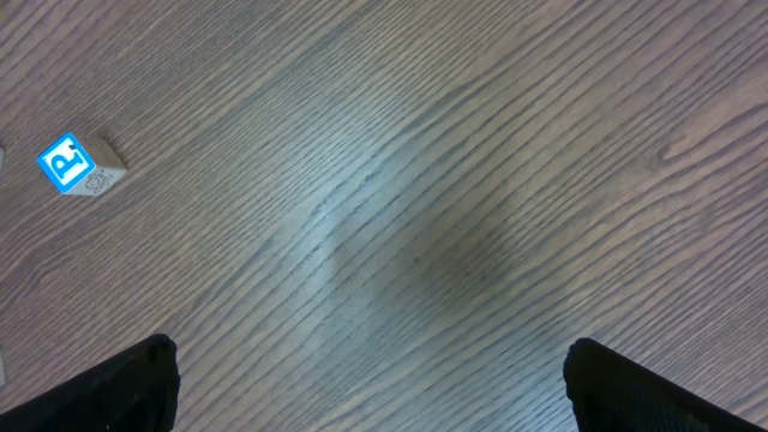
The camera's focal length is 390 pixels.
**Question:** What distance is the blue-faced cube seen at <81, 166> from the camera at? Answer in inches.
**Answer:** 9.8 in.

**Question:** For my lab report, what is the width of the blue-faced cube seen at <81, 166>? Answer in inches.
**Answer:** 1.6 in.

